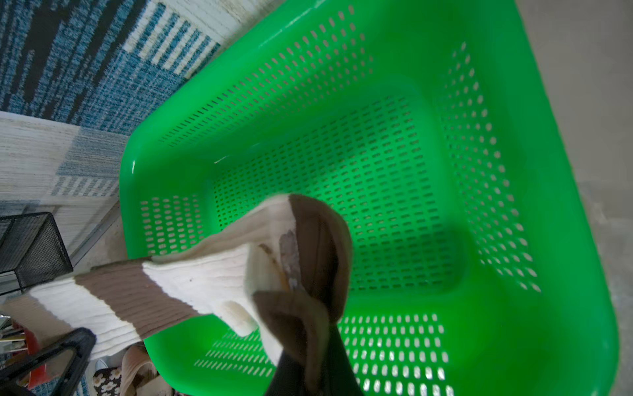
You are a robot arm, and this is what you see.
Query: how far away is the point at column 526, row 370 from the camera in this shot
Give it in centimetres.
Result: 11.6 centimetres
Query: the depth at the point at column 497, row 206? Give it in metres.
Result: 0.132 metres
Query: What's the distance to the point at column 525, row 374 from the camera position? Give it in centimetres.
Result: 11.6 centimetres
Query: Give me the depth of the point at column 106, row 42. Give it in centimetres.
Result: 23.9 centimetres
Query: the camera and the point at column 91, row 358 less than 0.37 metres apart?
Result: yes
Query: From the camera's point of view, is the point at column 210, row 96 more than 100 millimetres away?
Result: yes
